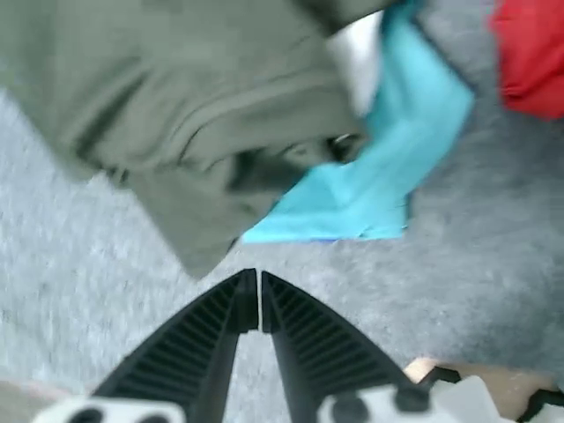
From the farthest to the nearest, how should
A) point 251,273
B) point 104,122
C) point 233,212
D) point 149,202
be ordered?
point 149,202
point 233,212
point 104,122
point 251,273

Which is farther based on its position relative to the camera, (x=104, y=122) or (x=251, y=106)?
(x=104, y=122)

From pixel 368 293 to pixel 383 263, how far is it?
2.0 cm

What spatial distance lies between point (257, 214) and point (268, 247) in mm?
38

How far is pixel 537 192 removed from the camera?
0.695 ft

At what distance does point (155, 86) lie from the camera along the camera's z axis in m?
0.179

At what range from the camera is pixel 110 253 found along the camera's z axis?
0.923 feet

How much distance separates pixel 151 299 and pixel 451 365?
195 mm

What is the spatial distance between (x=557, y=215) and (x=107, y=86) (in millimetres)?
235

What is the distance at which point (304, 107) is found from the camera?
14.4cm

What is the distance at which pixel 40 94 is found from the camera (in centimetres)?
18.8

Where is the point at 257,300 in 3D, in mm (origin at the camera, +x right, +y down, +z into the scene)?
(-7, 27, 123)

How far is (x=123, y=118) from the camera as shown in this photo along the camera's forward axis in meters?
0.193

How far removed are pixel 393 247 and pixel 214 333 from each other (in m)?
0.155

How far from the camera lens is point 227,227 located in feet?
0.745

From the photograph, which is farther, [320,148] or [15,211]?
[15,211]

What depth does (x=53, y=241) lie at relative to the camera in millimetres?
293

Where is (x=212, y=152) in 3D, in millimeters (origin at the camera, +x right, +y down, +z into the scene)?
(-30, -27, 176)

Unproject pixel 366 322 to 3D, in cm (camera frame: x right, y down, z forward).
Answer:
(5.1, 6.6, 23.8)

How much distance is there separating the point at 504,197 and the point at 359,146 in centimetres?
10.3

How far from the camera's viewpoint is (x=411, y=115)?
188 mm

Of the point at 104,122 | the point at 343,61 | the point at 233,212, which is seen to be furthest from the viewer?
the point at 233,212
